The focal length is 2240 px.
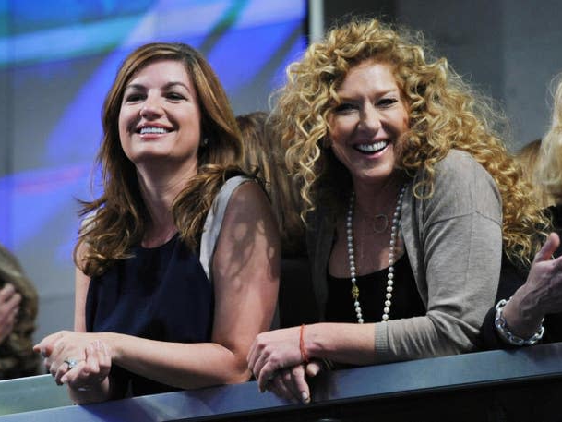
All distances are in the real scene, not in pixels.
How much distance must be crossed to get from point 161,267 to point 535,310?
1.32 meters

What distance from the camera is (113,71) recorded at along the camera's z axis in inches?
417

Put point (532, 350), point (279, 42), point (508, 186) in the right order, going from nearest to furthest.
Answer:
point (532, 350) → point (508, 186) → point (279, 42)

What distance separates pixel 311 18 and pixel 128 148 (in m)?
4.65

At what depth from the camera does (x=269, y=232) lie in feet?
16.9

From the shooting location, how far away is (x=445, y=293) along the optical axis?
15.1ft

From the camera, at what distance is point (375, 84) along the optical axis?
16.7 ft

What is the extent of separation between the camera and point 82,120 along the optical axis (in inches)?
419

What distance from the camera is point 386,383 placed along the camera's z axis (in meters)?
4.26

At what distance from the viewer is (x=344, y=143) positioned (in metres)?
5.13

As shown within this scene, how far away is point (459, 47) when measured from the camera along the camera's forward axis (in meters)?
8.41

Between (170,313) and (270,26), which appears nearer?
(170,313)

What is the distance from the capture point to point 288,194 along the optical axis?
5988 millimetres

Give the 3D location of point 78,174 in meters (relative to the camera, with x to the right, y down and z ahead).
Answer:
(-0.96, -0.17, 10.66)

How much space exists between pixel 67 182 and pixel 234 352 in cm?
578

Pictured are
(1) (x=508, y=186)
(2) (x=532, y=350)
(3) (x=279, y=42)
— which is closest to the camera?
(2) (x=532, y=350)

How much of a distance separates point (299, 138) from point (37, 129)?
18.3 ft

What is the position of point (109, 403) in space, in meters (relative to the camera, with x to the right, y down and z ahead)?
(-0.35, 0.39, 4.57)

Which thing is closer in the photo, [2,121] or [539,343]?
[539,343]

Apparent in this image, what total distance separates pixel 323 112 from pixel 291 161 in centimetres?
20

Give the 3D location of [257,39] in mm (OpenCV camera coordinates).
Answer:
(-111, -793, 10344)

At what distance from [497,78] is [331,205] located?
3.04 m
